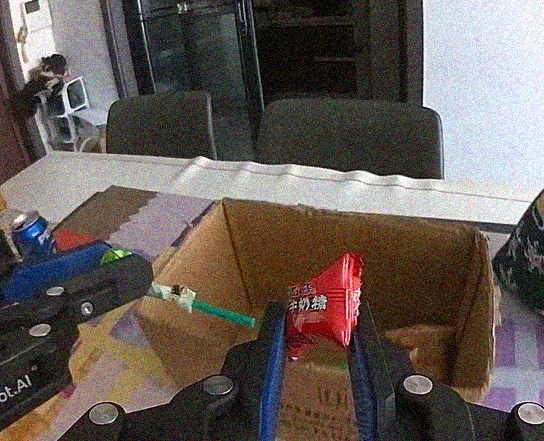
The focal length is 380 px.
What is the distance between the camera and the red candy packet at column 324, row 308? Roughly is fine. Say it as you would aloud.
Eleven centimetres

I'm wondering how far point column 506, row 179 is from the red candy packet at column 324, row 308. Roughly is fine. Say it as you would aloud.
One hundred forty-seven centimetres

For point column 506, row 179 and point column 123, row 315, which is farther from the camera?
Point column 506, row 179

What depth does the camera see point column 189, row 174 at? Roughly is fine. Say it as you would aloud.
Seventy-eight centimetres

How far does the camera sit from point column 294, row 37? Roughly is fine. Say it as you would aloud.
Three hundred twenty-seven centimetres

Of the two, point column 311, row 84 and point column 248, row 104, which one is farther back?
Point column 311, row 84

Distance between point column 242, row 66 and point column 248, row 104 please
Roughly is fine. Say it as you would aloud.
Eighteen centimetres

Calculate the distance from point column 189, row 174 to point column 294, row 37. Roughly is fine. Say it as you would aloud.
Two hundred ninety-nine centimetres

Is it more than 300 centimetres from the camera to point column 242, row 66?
No

